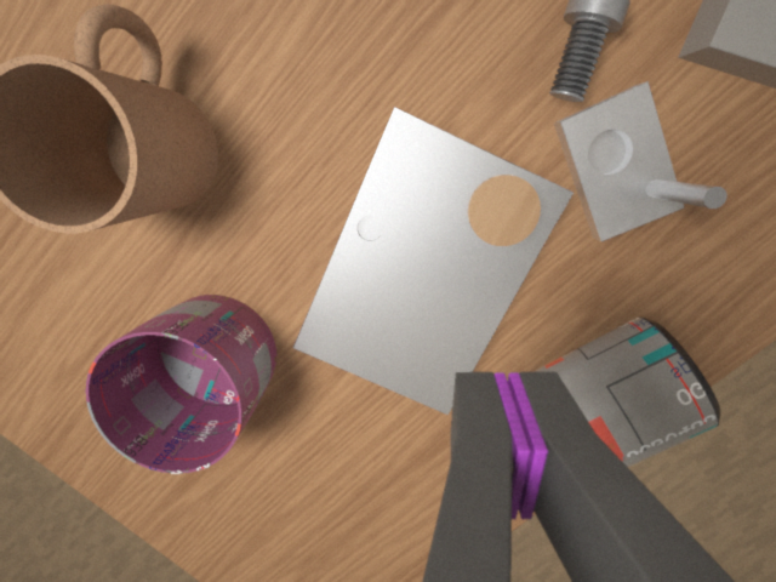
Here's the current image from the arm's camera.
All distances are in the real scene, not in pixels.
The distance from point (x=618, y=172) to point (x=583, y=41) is 7.6 centimetres.
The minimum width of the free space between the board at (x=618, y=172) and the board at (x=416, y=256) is 0.5 centimetres.
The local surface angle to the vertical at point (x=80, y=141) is 1°.
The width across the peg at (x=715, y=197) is 1.0 centimetres.
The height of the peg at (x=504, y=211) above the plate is 0.6 centimetres.
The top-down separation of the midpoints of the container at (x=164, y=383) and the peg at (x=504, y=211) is 22.1 centimetres.
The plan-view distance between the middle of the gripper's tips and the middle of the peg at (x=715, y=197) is 12.6 centimetres.
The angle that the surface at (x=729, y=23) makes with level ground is 1°.
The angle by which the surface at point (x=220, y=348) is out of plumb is 0°.
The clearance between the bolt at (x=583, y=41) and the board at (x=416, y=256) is 4.2 centimetres.
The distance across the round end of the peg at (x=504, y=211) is 4.3 centimetres.
